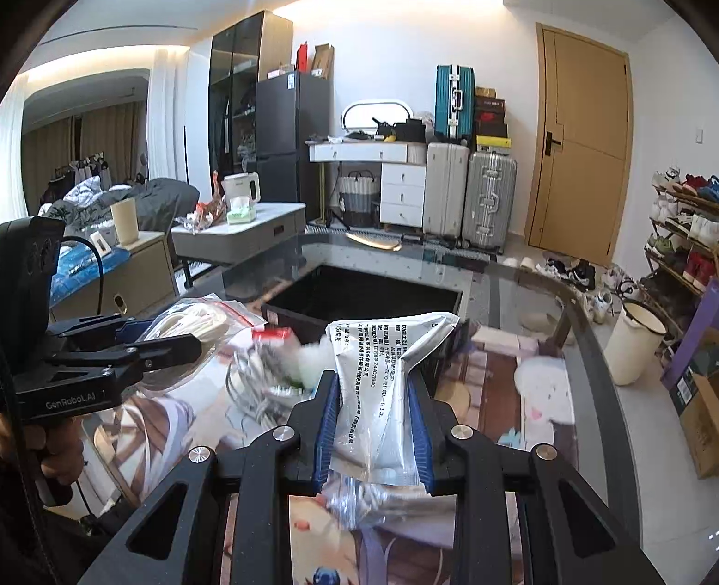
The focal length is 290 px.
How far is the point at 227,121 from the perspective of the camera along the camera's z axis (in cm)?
237.1

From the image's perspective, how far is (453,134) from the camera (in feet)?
5.645

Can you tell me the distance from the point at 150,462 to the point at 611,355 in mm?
1324

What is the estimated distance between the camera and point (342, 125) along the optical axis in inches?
91.46

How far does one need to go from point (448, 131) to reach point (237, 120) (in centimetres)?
213.4

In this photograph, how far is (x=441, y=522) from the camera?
0.145 metres

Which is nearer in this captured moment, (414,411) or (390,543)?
(414,411)

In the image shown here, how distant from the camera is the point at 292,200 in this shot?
2399mm

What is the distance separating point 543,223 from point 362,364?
2.582 metres

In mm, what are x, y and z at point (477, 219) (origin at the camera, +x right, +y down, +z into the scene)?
(838, -534, 1869)

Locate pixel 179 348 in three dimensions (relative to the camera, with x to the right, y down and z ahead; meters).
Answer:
(-0.111, 0.032, 0.146)

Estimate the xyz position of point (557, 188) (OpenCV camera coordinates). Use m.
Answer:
(1.658, -0.917, 1.858)

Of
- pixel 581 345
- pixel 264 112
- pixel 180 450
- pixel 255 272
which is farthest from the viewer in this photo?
pixel 264 112

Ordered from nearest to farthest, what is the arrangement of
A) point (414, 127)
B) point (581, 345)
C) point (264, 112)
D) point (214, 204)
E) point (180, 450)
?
point (180, 450), point (581, 345), point (214, 204), point (414, 127), point (264, 112)

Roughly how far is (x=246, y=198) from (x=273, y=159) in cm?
137.0

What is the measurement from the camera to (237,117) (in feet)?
7.724

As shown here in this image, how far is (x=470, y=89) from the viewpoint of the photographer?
4.998 ft

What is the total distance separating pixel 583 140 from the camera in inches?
61.13

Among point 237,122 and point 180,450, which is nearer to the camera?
point 180,450

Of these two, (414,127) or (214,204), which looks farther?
(414,127)

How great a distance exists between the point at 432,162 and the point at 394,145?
311 mm

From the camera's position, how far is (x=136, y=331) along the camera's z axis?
16.2 cm

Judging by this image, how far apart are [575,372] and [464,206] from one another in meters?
1.845
